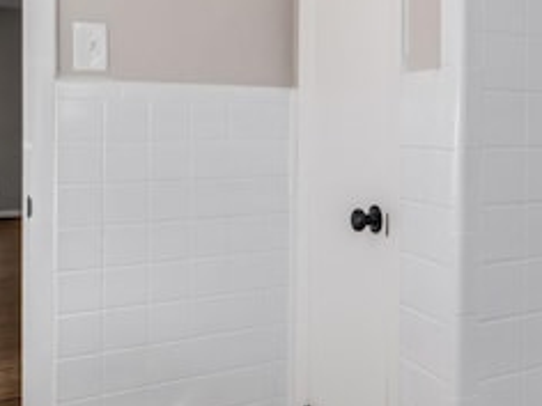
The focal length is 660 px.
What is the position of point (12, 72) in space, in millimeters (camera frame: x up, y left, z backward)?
(1560, 2912, -8108)

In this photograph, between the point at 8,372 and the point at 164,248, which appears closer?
the point at 164,248

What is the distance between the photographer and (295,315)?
6.93 ft

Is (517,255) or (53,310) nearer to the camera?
(517,255)

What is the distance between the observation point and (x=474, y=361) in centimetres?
129

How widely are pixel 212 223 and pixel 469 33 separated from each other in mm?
1032

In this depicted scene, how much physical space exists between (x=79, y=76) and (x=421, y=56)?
96cm

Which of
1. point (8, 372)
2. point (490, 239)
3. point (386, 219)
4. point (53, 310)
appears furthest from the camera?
point (8, 372)

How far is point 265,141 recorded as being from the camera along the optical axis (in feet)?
6.69

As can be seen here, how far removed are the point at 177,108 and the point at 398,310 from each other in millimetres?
870

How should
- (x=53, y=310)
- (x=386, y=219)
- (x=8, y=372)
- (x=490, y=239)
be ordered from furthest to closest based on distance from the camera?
(x=8, y=372) > (x=53, y=310) > (x=386, y=219) > (x=490, y=239)

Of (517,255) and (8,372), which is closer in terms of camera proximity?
(517,255)

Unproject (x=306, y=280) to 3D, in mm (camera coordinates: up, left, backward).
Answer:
(-227, -121, -2050)

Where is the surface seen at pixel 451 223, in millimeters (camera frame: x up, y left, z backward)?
(-40, -358, -1273)

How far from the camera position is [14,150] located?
8.32 m

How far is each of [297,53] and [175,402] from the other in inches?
42.1

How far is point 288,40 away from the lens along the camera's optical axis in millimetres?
2026

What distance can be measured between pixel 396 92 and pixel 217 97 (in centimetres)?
67

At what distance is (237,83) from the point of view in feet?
6.54

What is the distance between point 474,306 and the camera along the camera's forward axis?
1282 mm

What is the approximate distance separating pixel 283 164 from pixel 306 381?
26.0 inches

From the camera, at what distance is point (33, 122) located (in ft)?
6.09

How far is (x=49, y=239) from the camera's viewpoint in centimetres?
187
